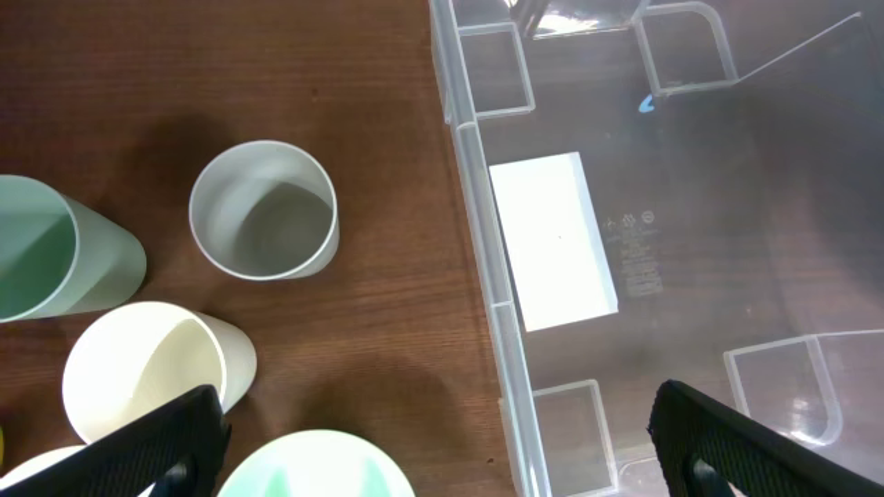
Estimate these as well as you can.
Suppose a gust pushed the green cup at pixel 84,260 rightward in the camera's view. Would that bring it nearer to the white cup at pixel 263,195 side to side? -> yes
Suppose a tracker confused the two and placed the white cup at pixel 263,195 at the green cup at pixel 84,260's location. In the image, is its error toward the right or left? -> left
